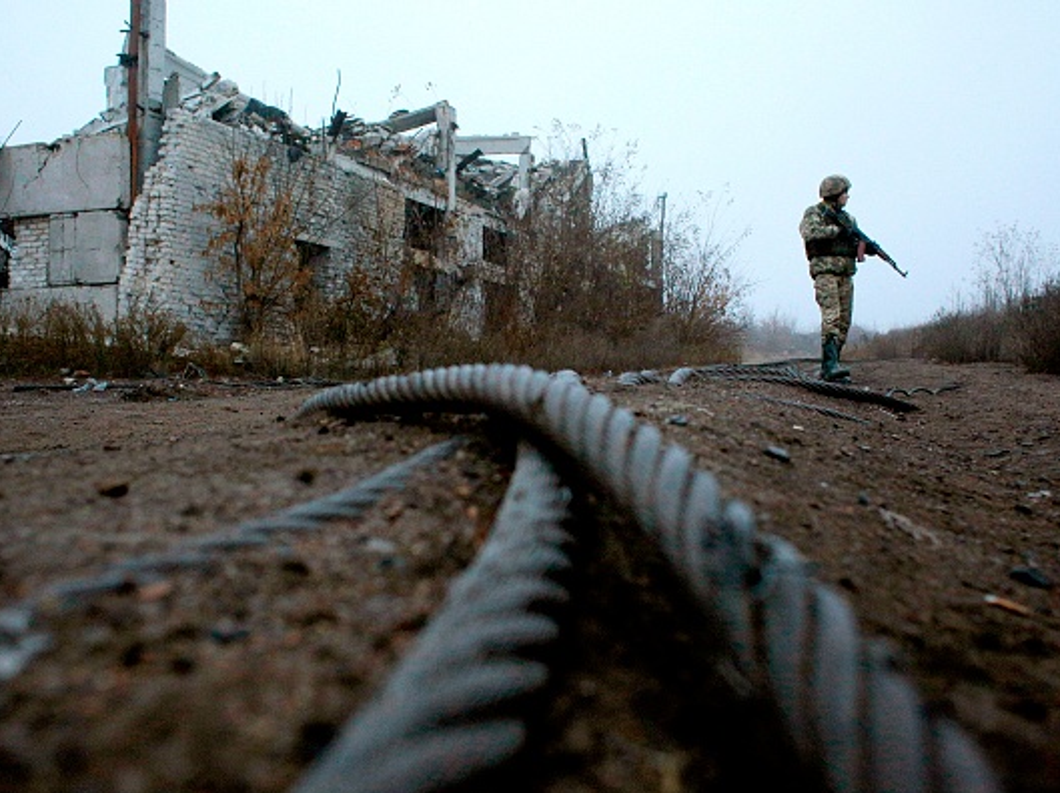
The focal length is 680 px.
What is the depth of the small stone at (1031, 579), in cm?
128.3
